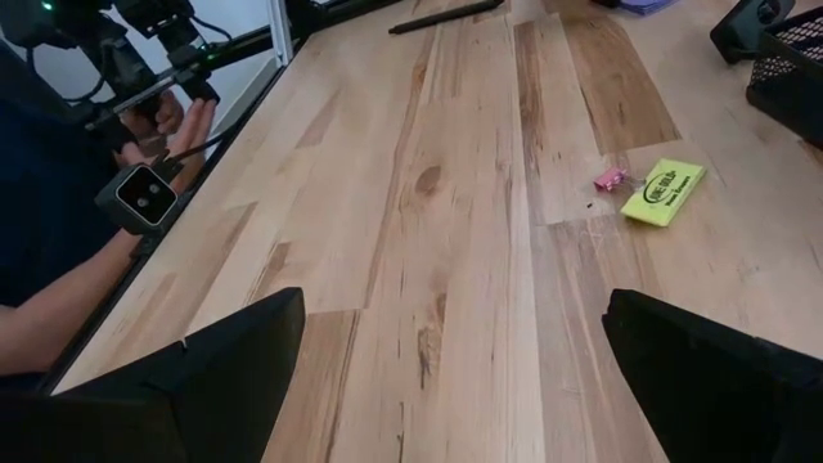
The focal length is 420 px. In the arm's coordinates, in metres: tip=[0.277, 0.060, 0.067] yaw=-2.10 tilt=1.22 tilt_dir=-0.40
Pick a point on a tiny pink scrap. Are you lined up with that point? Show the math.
Tiny pink scrap: pixel (606, 179)
Going straight down, the gripper lands at: (520, 429)
Gap right in the image ≈ 0.072 m
Gap up in the image ≈ 0.121 m
Image right, in the arm's axes = (cos(yaw), sin(yaw)) = (cos(-2.10), sin(-2.10)) = (-0.505, -0.863)
Image up, in the arm's axes = (-sin(yaw), cos(yaw)) = (0.863, -0.505)
Move = gap right * image right + gap up * image up = 0.072 * (-0.505, -0.863) + 0.121 * (0.863, -0.505) = (0.068, -0.123) m
New position = tip + move = (0.277, 0.060) + (0.068, -0.123) = (0.345, -0.063) m
Distance to move = sqrt(0.068^2 + (-0.123)^2) = 0.141 m
Lined up (within 0.02 m)? 0.141 >= 0.02, so no
